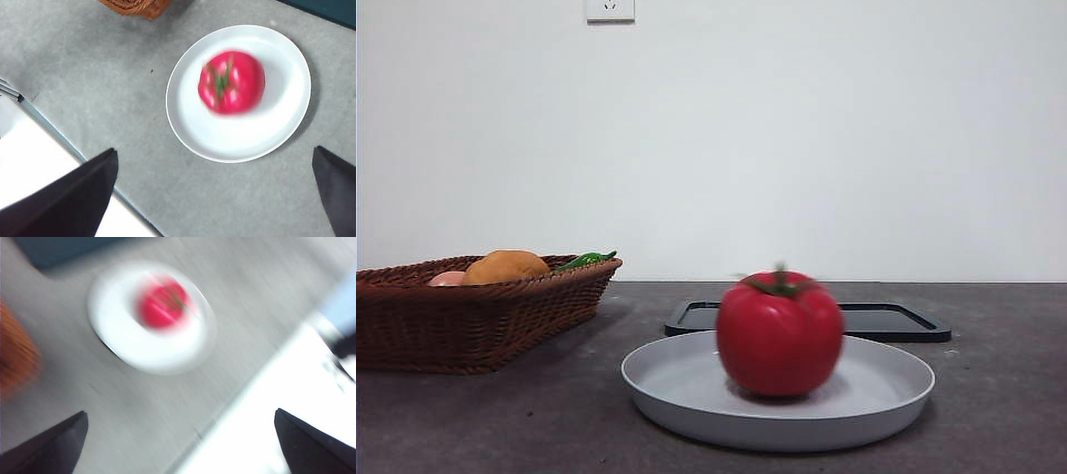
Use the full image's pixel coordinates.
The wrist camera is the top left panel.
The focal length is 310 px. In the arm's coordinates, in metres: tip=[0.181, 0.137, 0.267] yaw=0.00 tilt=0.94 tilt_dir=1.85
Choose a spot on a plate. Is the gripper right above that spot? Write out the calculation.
Plate: at (280, 118)
Going straight down, the gripper lands at: (298, 222)
Offset right in the picture ≈ -0.006 m
Offset up in the picture ≈ 0.111 m
Picture right, in the arm's axes = (cos(yaw), sin(yaw)) = (cos(0.00), sin(0.00)) = (1.000, 0.000)
Picture up, in the arm's axes = (-sin(yaw), cos(yaw)) = (0.000, 1.000)
Move = offset right × picture right + offset up × picture up = -0.006 × (1.000, 0.000) + 0.111 × (0.000, 1.000) = (-0.006, 0.111) m
New position = tip + move = (0.181, 0.137) + (-0.006, 0.111) = (0.175, 0.248) m
Distance to move = √((-0.006)² + 0.111²) = 0.111 m
Lined up (within 0.02 m)? 0.111 ≥ 0.02, so no
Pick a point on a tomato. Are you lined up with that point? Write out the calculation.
Tomato: at (230, 83)
Going straight down, the gripper lands at: (298, 222)
Offset right in the picture ≈ -0.047 m
Offset up in the picture ≈ 0.134 m
Picture right, in the arm's axes = (cos(yaw), sin(yaw)) = (cos(0.00), sin(0.00)) = (1.000, 0.000)
Picture up, in the arm's axes = (-sin(yaw), cos(yaw)) = (0.000, 1.000)
Move = offset right × picture right + offset up × picture up = -0.047 × (1.000, 0.000) + 0.134 × (0.000, 1.000) = (-0.047, 0.134) m
New position = tip + move = (0.181, 0.137) + (-0.047, 0.134) = (0.134, 0.271) m
Distance to move = √((-0.047)² + 0.134²) = 0.142 m
Lined up (within 0.02 m)? 0.142 ≥ 0.02, so no
